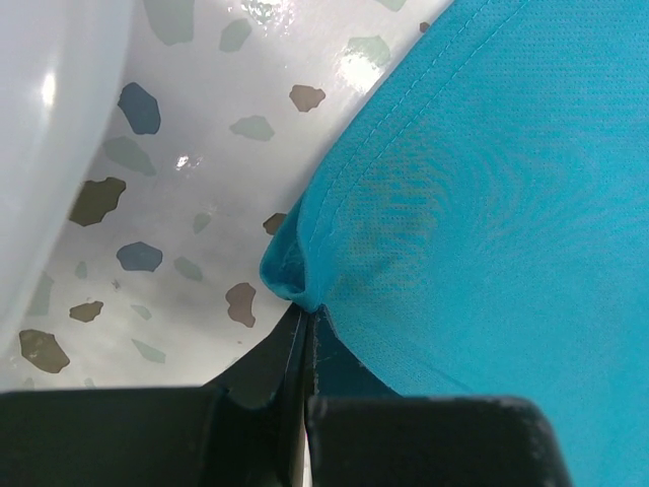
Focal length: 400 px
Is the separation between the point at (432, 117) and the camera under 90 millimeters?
No.
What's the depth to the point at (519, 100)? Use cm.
13
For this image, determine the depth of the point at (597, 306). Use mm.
164
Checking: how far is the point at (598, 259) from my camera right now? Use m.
0.16
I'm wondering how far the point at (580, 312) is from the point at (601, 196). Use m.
0.05
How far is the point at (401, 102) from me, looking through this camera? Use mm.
130
